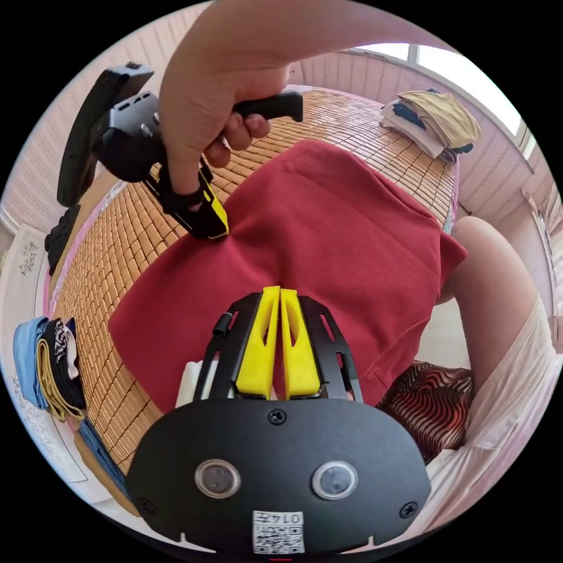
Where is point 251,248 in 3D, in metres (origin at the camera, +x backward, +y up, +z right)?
(-0.185, 0.045, -0.037)

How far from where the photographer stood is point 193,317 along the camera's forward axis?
0.537 ft

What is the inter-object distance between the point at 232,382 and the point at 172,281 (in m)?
0.165

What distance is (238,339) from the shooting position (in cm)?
7.9

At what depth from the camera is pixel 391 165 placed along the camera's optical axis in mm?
259

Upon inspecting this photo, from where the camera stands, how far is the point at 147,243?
25.5 centimetres

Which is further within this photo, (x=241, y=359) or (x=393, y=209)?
(x=393, y=209)

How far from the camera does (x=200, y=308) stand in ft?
0.542

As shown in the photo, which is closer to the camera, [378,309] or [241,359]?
[241,359]

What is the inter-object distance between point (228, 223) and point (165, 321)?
0.470 ft

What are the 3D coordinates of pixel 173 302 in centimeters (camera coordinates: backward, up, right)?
(-16.9, -1.7, -12.9)

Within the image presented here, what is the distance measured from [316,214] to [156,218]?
332 mm

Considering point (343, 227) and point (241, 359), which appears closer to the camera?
point (241, 359)

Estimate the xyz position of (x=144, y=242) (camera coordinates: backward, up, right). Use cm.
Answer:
(-25.8, 9.2, -28.3)

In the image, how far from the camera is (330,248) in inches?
6.83

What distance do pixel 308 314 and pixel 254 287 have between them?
3.46 inches

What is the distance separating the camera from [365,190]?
6.87 inches

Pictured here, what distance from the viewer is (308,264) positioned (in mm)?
171

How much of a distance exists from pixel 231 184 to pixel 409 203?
0.993 ft

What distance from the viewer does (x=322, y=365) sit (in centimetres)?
6.8

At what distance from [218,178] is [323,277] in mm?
304
